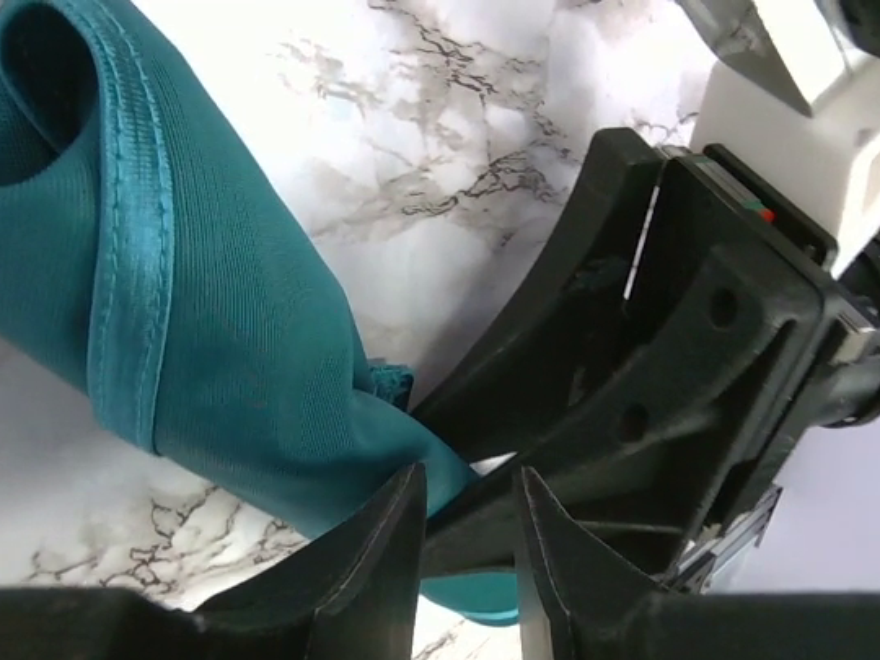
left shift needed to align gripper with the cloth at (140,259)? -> Yes
